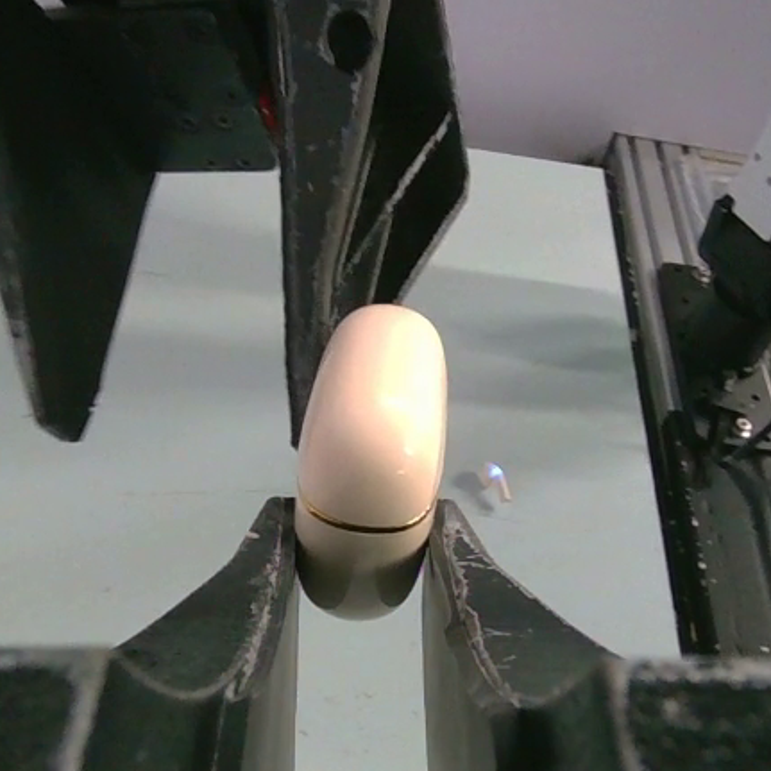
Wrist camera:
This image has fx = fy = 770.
Q1. For a two-finger grasp, how wide is the earbud?
A1. 2.2 cm

Q2. Estimate the actual length of the earbud.
A2. 5.2 cm

